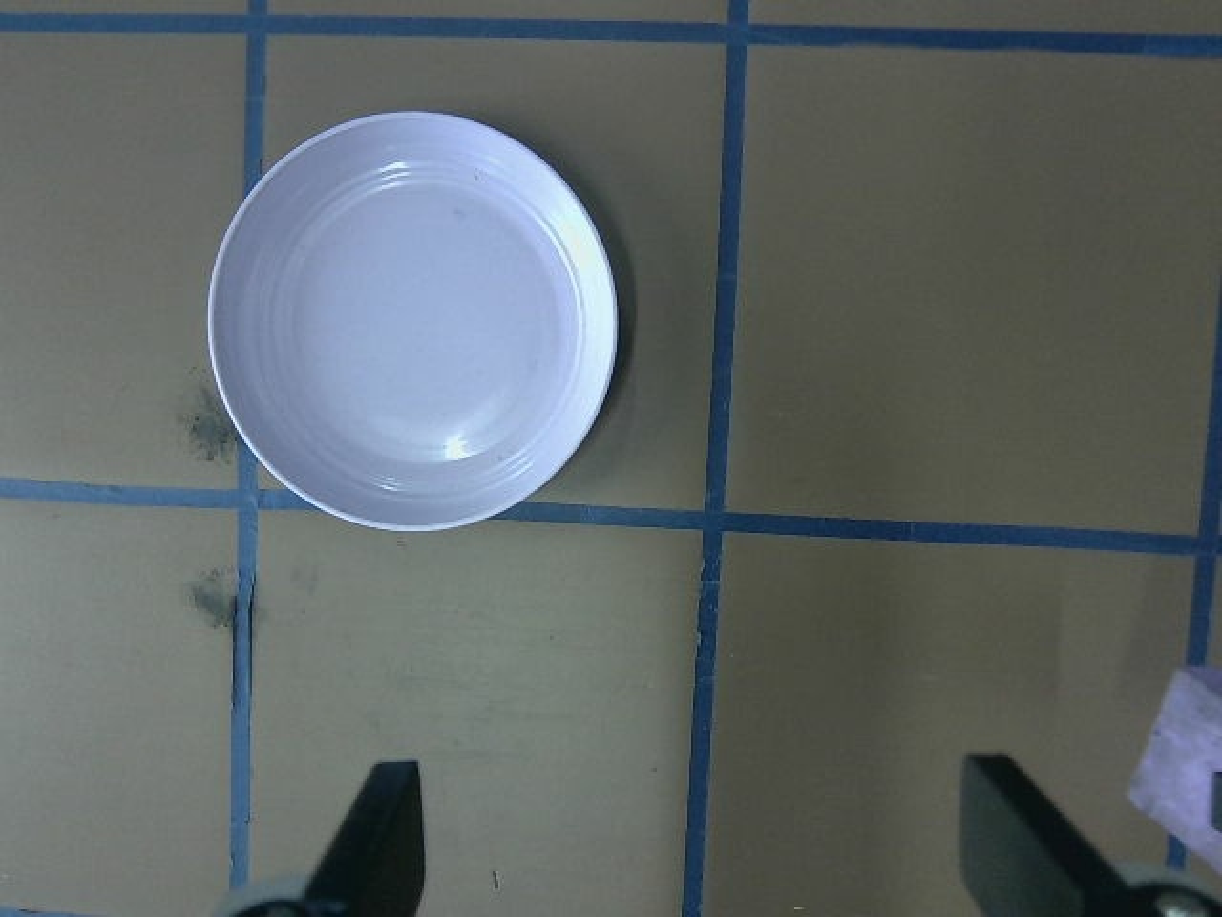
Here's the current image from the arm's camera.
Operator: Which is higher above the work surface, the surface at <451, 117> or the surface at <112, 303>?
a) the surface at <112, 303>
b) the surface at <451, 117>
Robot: b
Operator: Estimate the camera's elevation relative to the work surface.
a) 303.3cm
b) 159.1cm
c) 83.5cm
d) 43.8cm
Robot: d
